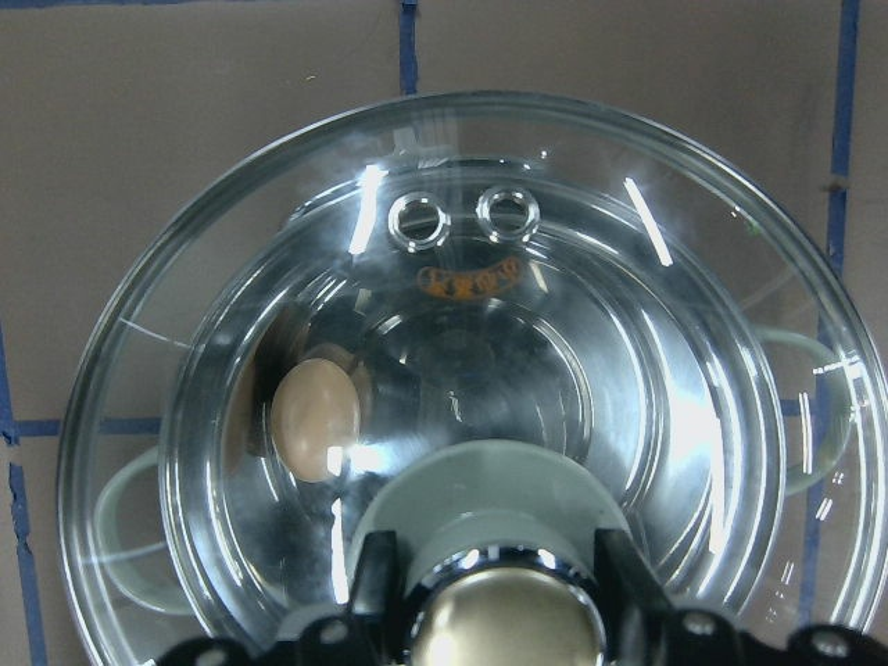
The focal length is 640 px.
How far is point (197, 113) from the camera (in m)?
0.35
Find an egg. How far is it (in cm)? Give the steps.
Location: (315, 408)
Edge pixels: (271, 419), (360, 419)
Size in pixels = 360 - 271 = 89 px
Real size ~ 3.5 cm
Depth = focal length * real size / size in pixels = 640 * 3.5 / 89 = 25.2 cm
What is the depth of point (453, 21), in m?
0.35
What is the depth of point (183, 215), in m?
0.19
